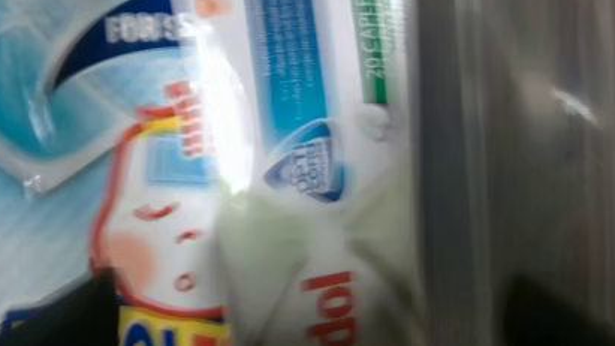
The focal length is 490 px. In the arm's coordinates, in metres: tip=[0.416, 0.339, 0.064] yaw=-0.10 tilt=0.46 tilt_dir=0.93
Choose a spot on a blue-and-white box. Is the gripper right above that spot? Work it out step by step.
Blue-and-white box: at (83, 149)
Spot straight below the gripper: (297, 289)
Offset right in the image ≈ -0.049 m
Offset up in the image ≈ 0.029 m
Image right, in the arm's axes = (cos(yaw), sin(yaw)) = (cos(-0.10), sin(-0.10)) = (0.995, -0.100)
Image up, in the arm's axes = (-sin(yaw), cos(yaw)) = (0.100, 0.995)
Move = offset right × image right + offset up × image up = -0.049 × (0.995, -0.100) + 0.029 × (0.100, 0.995) = (-0.046, 0.034) m
Goal = tip + move = (0.416, 0.339) + (-0.046, 0.034) = (0.370, 0.373) m
Distance to move = √((-0.046)² + 0.034²) = 0.057 m
Lined up (within 0.02 m)? 0.057 ≥ 0.02, so no
